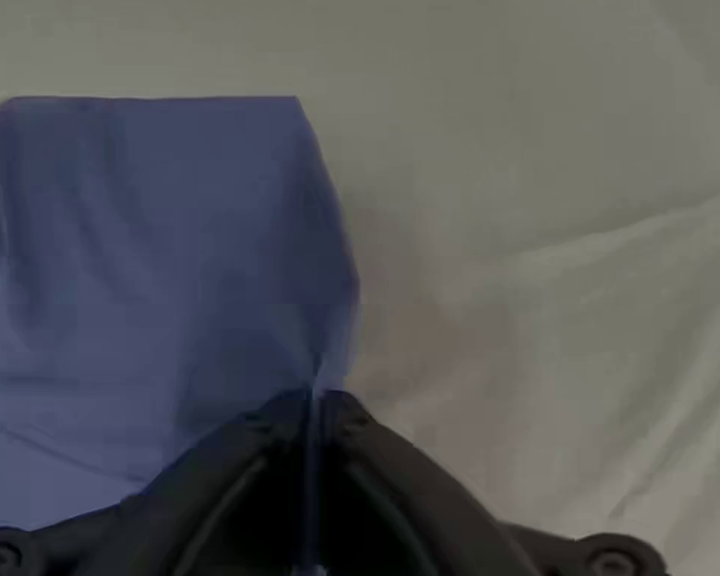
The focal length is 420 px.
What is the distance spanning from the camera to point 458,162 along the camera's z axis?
172mm

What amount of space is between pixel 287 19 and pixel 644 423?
258 millimetres

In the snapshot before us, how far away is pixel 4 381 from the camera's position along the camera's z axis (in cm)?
11.5

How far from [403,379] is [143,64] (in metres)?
0.19

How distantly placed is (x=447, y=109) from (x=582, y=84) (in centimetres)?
9.2

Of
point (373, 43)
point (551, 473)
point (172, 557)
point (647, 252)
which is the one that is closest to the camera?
point (172, 557)

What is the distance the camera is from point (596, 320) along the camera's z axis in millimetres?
152

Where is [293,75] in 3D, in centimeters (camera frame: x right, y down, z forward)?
(-3.1, -10.0, 18.2)

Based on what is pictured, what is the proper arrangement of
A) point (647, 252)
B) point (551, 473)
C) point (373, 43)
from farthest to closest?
1. point (373, 43)
2. point (647, 252)
3. point (551, 473)

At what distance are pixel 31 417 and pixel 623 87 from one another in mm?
328

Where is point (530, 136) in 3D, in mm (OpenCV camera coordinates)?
(82, -68, 181)

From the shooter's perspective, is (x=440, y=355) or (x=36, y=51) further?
(x=36, y=51)

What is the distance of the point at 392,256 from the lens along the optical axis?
15.4cm

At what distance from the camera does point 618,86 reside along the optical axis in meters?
0.20

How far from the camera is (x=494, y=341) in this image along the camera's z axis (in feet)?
0.48

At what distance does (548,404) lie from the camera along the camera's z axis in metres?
0.14

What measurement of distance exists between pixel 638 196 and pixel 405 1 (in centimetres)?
17.2

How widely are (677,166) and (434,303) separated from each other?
0.540ft

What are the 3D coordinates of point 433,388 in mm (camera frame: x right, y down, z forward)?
(25, 34, 140)

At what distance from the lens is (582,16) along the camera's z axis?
0.23m

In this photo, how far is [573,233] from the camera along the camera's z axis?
16.5 centimetres

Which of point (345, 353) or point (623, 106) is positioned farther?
point (623, 106)

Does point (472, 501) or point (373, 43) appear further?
point (373, 43)
